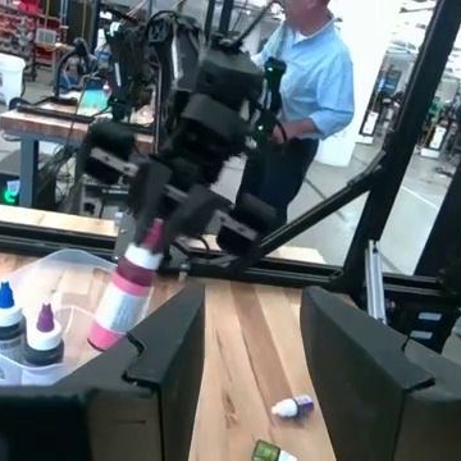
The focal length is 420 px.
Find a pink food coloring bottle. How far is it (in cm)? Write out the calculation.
Location: (122, 293)
Opposite edges: (113, 276), (150, 293)
Span in pixels = √((150 - 113)² + (293 - 276)²) = 41 px
Real span ≈ 3.4 cm
Depth = focal length · real span / span in pixels = 420 · 3.4 / 41 = 34.8 cm
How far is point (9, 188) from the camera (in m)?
1.966
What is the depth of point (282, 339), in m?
0.601
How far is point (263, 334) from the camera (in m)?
0.605
